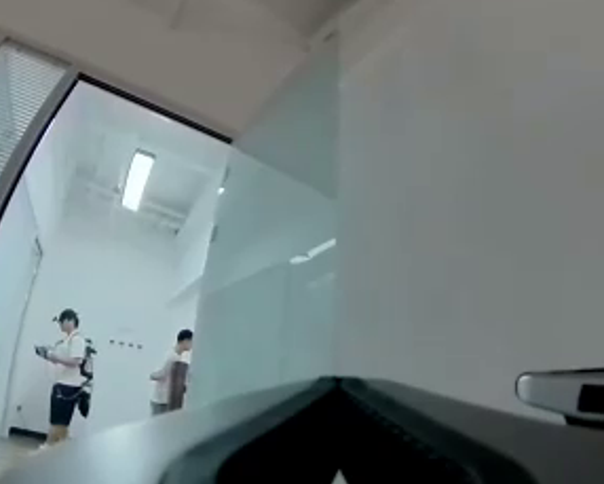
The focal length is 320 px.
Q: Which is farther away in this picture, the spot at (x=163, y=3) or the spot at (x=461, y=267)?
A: The spot at (x=163, y=3).
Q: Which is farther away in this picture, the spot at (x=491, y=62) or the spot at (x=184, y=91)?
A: The spot at (x=184, y=91).
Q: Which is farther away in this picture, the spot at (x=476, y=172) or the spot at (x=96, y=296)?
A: The spot at (x=96, y=296).
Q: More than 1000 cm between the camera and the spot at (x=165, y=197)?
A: No.
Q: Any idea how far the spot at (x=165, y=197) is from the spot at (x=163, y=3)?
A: 308 cm.
